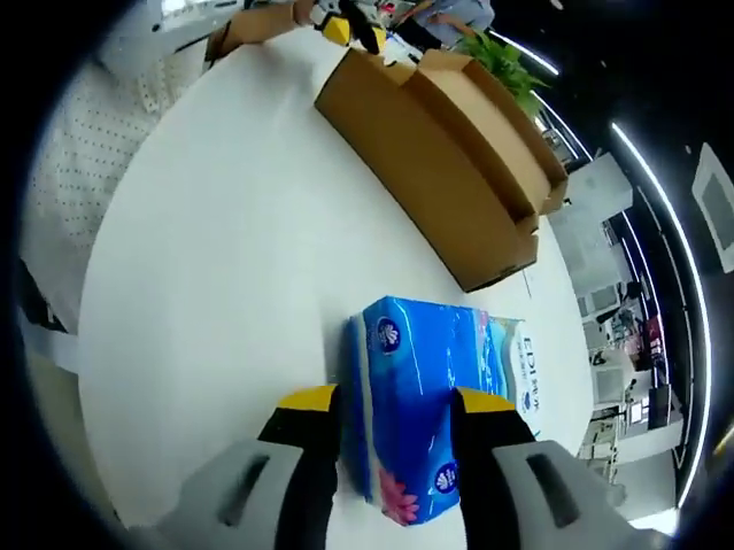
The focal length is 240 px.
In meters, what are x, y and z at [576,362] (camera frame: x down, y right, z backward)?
(0.257, 0.607, -0.475)

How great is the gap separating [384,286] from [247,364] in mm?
121

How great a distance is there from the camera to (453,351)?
131 millimetres

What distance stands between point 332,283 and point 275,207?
0.073 meters

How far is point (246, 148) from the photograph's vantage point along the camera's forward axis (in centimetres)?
17.0

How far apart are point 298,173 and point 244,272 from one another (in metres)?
0.101

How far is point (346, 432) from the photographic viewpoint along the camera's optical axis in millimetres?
133

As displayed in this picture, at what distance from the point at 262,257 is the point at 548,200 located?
0.402 metres

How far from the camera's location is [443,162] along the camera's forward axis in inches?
7.75

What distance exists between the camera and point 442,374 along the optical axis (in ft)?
0.392

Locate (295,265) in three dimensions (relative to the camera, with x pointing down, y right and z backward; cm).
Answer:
(-0.6, -4.9, -16.2)

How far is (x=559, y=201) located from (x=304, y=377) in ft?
1.274

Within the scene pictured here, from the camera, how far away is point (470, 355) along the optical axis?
0.139 meters

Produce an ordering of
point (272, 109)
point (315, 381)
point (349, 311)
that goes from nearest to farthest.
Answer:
point (315, 381) < point (349, 311) < point (272, 109)

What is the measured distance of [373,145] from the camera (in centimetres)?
22.9

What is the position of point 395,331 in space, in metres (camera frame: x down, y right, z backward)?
(0.029, 0.015, -0.121)

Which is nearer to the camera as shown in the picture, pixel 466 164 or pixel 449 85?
pixel 466 164

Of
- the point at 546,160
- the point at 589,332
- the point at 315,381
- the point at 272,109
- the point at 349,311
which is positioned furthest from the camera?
the point at 589,332

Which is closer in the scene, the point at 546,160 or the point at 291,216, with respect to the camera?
the point at 291,216

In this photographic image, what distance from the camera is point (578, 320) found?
640 millimetres

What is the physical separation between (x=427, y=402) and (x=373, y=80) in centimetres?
27.2

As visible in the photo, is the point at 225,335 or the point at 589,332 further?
the point at 589,332

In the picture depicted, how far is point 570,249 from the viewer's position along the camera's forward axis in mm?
850
